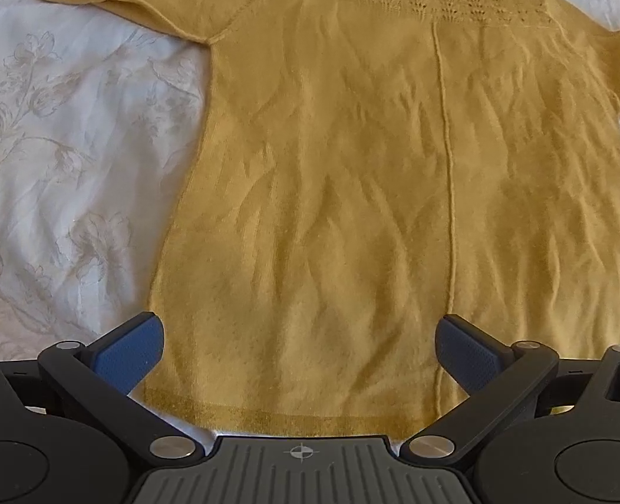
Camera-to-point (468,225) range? 315 mm
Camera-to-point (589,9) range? 409 mm
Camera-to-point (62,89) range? 353 mm
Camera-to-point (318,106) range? 351 mm
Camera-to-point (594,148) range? 334 mm
